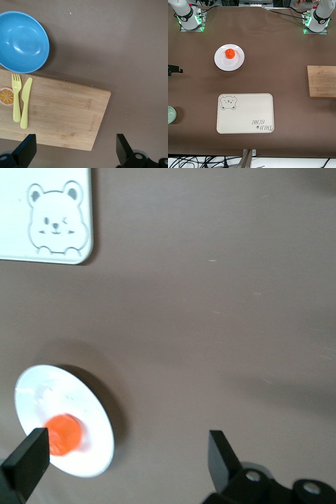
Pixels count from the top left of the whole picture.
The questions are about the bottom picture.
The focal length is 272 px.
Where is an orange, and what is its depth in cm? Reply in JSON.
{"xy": [63, 433], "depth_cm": 48.2}
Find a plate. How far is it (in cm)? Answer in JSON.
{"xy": [38, 391], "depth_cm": 52.5}
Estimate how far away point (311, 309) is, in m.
0.298
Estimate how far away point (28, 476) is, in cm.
12.4
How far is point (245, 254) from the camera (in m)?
0.310
